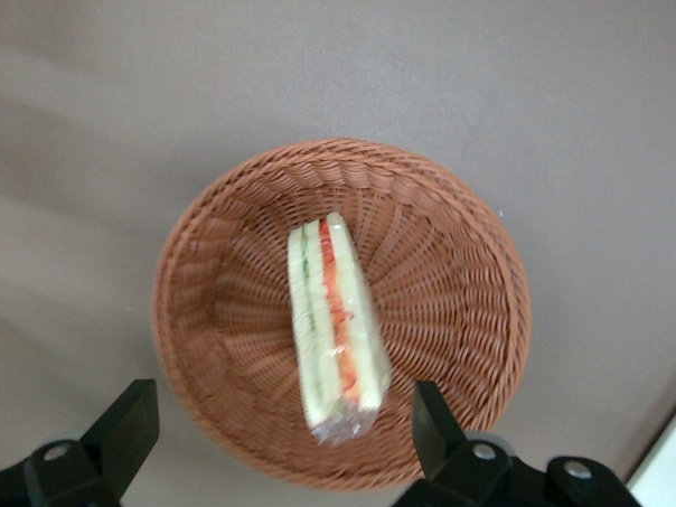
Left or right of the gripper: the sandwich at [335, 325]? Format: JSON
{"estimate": "right"}
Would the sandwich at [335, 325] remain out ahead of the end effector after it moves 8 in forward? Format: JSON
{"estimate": false}
